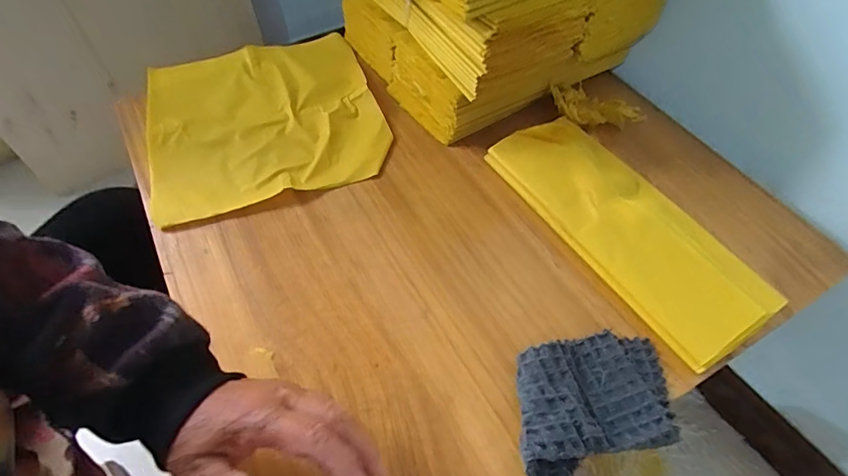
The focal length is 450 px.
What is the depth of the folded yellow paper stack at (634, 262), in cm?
49.1
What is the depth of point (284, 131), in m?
0.586
